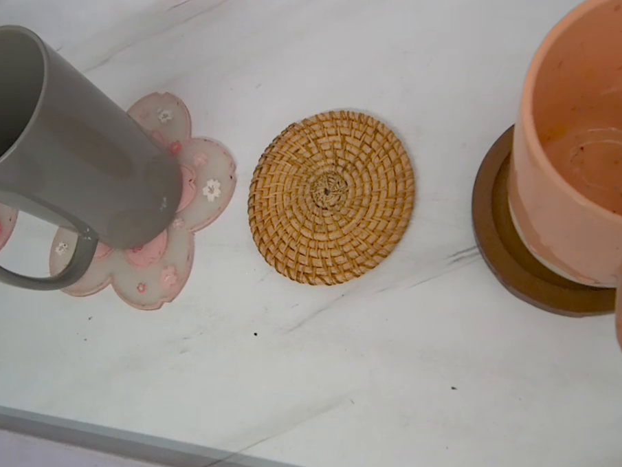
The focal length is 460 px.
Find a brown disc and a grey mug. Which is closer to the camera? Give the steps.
Brown disc: at (333, 175), depth ≈ 28.9 cm
Grey mug: at (3, 97), depth ≈ 25.7 cm
Comparison: 25.7 < 28.9
Closer: grey mug
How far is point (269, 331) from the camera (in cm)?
28.1
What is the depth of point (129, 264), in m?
0.320
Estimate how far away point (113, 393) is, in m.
0.301
